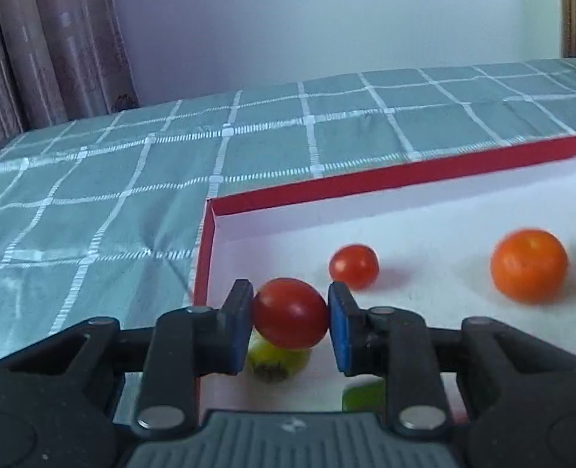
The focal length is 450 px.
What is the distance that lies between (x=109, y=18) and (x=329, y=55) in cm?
66.7

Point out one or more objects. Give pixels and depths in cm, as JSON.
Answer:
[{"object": "red tomato", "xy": [291, 313], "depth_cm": 13.7}, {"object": "smaller tomato", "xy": [354, 265], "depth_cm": 24.4}, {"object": "orange", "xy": [528, 265], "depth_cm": 20.9}, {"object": "yellow-green fruit", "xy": [277, 361], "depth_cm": 19.3}, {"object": "red tray", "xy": [425, 172], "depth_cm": 30.3}, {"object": "checked tabletop", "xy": [97, 187], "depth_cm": 41.7}]

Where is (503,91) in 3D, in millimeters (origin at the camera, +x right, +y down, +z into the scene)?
(270, -172, 488)

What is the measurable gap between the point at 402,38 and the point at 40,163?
2.980ft

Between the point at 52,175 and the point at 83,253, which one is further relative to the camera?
the point at 52,175

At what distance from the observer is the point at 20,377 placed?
67 millimetres

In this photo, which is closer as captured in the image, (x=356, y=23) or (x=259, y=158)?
(x=259, y=158)

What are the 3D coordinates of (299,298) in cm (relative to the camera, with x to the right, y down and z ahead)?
(0.4, 2.1, 14.0)

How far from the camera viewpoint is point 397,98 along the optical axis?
51.2 centimetres

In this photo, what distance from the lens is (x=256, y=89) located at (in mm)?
615

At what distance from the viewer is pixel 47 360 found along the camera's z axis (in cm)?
8.4

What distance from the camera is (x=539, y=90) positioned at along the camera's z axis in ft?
1.606

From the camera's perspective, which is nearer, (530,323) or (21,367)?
(21,367)

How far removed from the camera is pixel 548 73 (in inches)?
21.49

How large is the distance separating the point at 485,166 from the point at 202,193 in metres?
0.233

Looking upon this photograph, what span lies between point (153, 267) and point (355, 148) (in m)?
0.220

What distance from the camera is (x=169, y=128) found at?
0.537 m

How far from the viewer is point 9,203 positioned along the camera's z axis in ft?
1.355
